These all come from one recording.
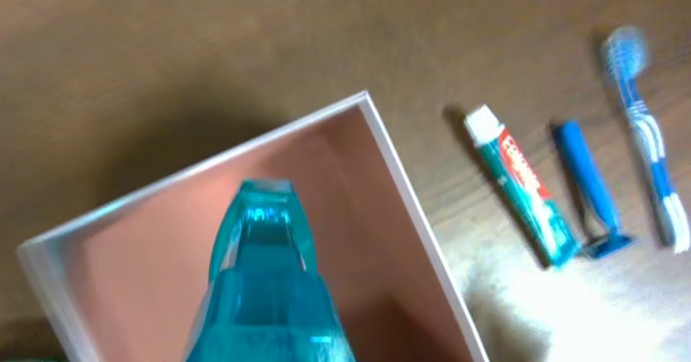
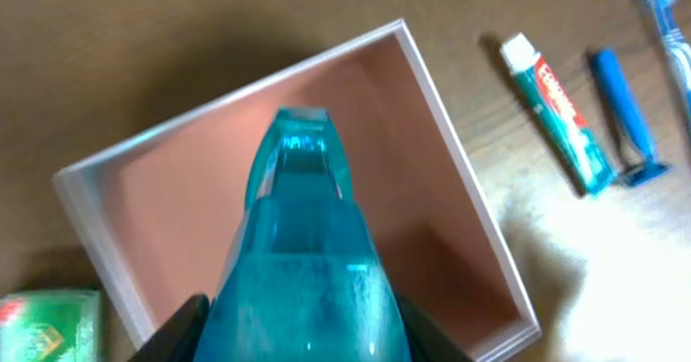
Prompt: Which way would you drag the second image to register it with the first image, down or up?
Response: down

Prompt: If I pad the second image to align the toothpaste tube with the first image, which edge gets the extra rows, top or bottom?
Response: top

